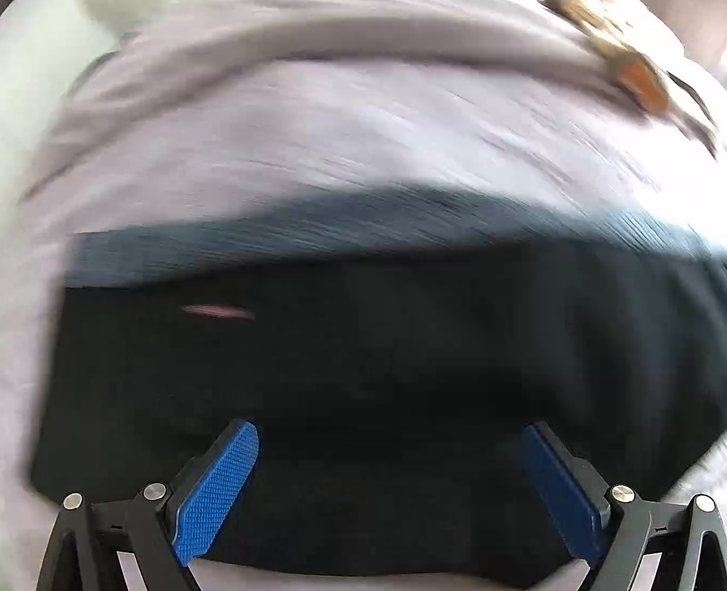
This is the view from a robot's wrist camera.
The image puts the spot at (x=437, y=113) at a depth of 11.2 inches.
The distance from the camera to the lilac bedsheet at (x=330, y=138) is 10.2 inches.
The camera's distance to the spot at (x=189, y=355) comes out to 7.3 inches.
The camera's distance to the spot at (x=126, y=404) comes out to 6.7 inches.
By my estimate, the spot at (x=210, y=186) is 9.6 inches from the camera.
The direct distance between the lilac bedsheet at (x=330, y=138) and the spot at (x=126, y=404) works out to 10.0 inches.
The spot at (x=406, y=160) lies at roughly 9.9 inches from the camera.
